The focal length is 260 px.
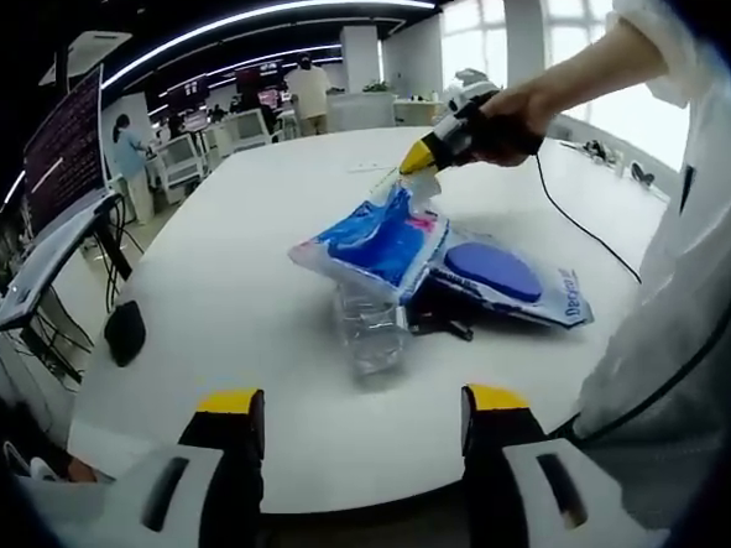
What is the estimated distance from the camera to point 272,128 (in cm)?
236.4

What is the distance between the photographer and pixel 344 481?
5.19 inches

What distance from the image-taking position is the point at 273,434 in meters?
0.158

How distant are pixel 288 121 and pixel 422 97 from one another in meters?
1.950

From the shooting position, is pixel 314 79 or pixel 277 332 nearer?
pixel 277 332

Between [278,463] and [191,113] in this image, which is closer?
[278,463]

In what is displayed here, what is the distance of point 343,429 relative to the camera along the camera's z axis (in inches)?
6.38

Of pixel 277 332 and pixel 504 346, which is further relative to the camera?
pixel 277 332

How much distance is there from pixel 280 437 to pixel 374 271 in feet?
0.466

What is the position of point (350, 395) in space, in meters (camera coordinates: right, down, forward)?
(-0.011, 0.092, 0.184)

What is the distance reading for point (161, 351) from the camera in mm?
213

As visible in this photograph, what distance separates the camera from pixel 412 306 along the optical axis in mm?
228

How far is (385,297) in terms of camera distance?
6.73 inches

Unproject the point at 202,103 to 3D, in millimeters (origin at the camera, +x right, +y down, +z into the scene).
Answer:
(-2074, -2183, 2306)

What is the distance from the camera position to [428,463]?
13.8cm

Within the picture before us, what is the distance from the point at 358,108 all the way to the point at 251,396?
1.806m

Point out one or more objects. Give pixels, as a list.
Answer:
- screen [64,149]

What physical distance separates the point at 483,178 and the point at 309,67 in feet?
8.623
